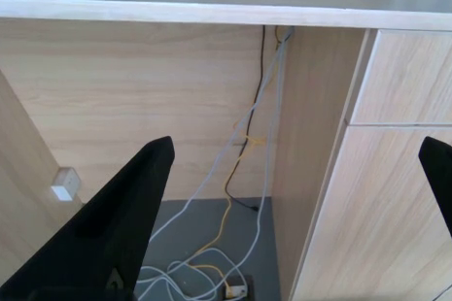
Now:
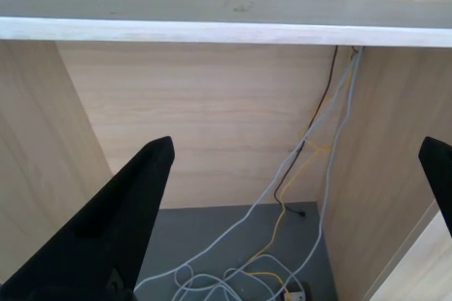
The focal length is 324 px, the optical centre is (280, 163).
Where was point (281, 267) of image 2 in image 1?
[226, 260]
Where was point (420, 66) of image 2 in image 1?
[314, 54]
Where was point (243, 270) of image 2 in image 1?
[188, 263]
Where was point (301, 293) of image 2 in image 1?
[244, 287]
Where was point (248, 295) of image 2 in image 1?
[189, 288]
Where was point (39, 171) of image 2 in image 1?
out of view
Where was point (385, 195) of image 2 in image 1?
[299, 186]
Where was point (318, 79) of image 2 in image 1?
[251, 70]
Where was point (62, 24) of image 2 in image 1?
out of view
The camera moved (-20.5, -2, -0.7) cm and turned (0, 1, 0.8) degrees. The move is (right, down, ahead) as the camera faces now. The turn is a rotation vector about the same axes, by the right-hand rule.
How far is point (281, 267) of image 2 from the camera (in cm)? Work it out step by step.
Same point in image 1: (226, 260)
Lens distortion: small
Without the rotation = (226, 260) rotated by (0, -1, -0.8) degrees = (222, 261)
Disparity in x = 222 − 281 = -59 px
Pixels from centre = 222 − 280 = -58 px
Depth = (focal length × move right − pixels from centre × move ahead) ÷ disparity = (324 × (-20.5) − (-58) × (-0.7)) ÷ (-59) = (-6642 − 40.6) ÷ (-59) = -6682.6 ÷ (-59) = 113.3 cm
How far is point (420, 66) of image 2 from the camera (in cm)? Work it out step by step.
Same point in image 1: (314, 54)
Lens distortion: small
Without the rotation = (314, 54) rotated by (0, -1, -0.8) degrees = (307, 54)
Disparity in x = 307 − 420 = -113 px
Pixels from centre = 307 − 280 = 27 px
Depth = (focal length × move right − pixels from centre × move ahead) ÷ disparity = (324 × (-20.5) − 27 × (-0.7)) ÷ (-113) = (-6642 − (-18.9)) ÷ (-113) = -6623.1 ÷ (-113) = 58.6 cm
